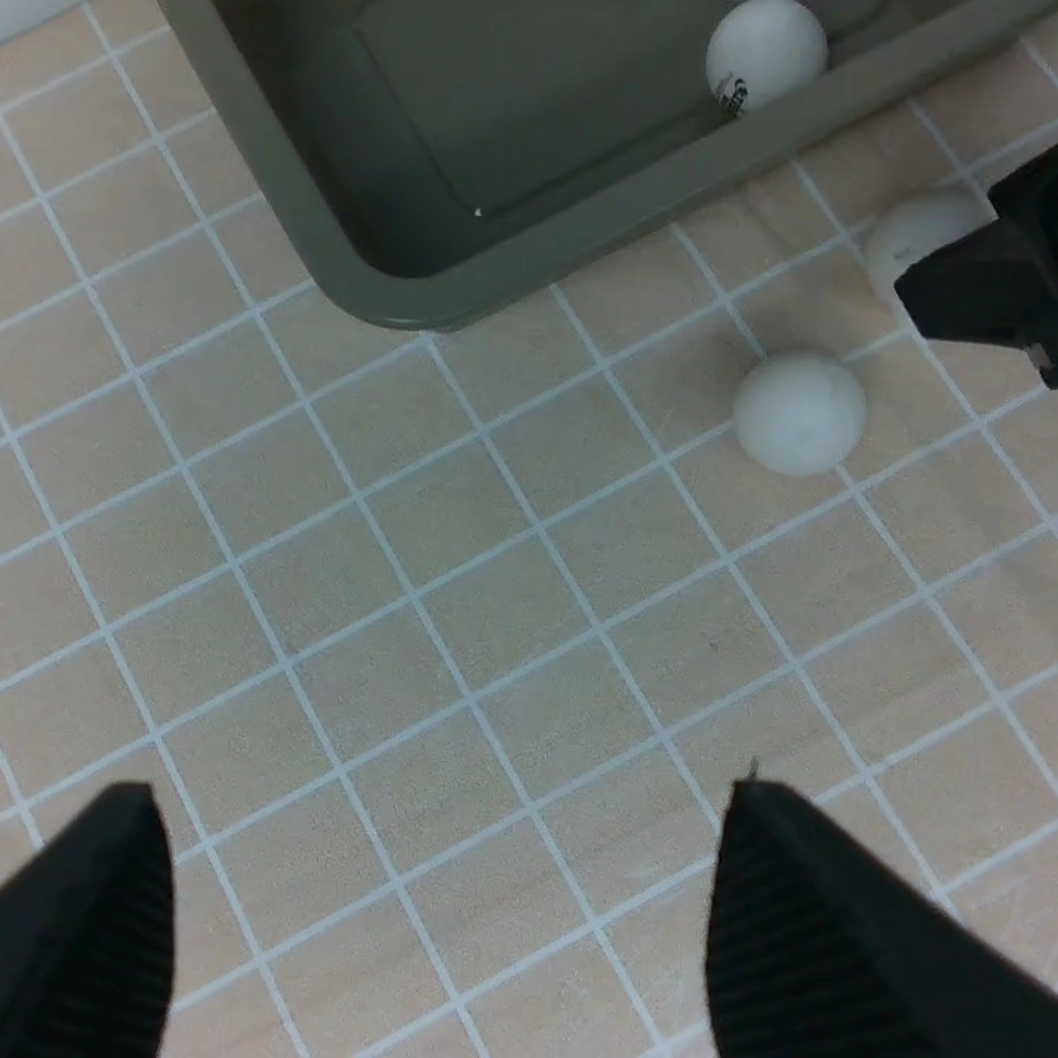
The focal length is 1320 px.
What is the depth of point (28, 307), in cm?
47.5
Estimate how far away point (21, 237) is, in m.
0.48
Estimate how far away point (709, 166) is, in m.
0.37
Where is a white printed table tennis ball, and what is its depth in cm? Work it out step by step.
Location: (798, 416)
Endpoints: (733, 412), (866, 412)
Apparent size = 866 − 733 = 133 px
Real size ≈ 3.9 cm
Depth = focal length × real size / apparent size = 1320 × 3.9 / 133 = 38.7 cm
